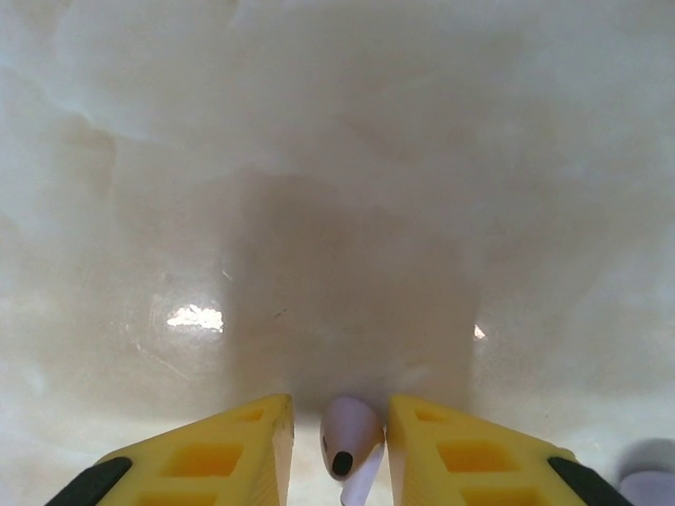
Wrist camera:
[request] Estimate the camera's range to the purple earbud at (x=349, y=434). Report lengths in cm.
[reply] Approx. 8.8 cm.
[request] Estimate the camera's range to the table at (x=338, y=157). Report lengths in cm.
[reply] Approx. 7.7 cm.
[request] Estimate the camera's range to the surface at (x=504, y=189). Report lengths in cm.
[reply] Approx. 7.8 cm.
